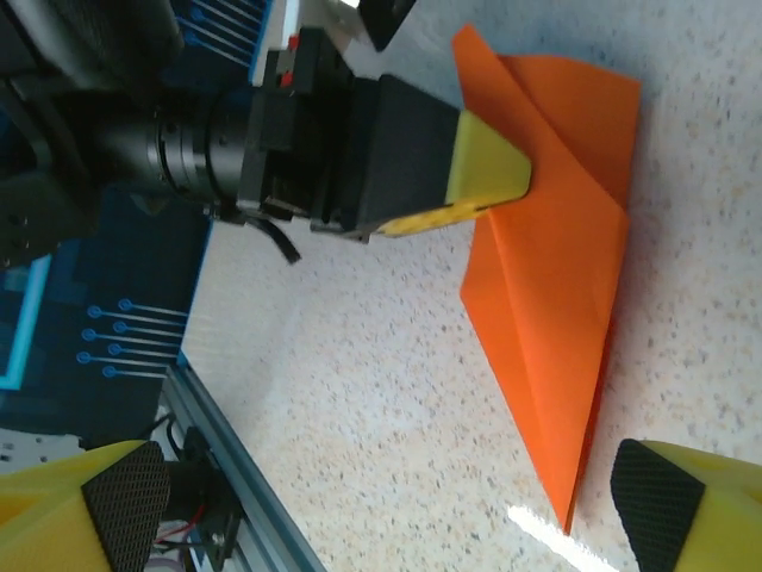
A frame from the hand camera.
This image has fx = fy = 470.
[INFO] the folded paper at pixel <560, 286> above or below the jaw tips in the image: above
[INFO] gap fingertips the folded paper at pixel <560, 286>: 12 cm
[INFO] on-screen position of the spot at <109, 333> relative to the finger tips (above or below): above
